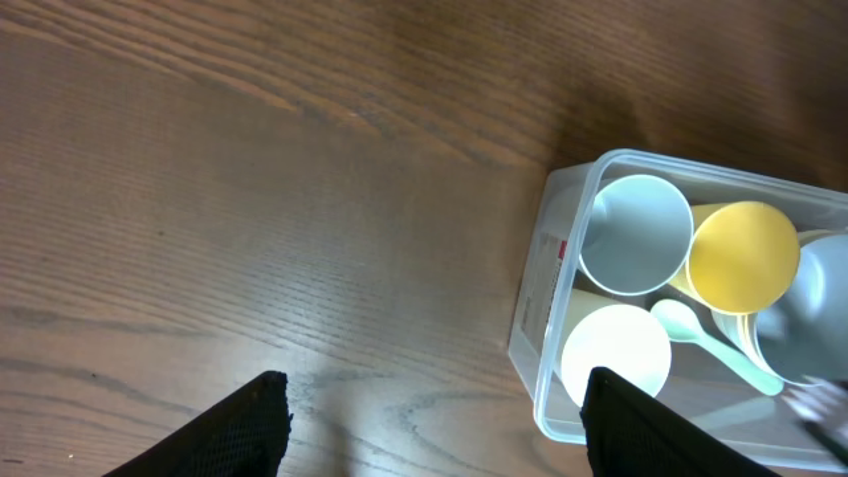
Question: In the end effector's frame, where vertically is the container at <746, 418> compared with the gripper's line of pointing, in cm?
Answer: down by 23.8 cm

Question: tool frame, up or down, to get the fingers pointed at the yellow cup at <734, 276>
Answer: down

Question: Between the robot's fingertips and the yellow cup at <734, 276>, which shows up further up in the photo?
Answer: the yellow cup at <734, 276>

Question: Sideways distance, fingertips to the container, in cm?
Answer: right by 28.5 cm

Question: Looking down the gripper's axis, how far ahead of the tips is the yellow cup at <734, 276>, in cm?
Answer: 17.6 cm

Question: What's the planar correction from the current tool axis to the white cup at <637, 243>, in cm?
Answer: right by 15.2 cm and down by 6.7 cm

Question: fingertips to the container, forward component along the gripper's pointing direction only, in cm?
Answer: 20.1 cm

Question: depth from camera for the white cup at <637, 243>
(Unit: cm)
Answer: 31.0 cm

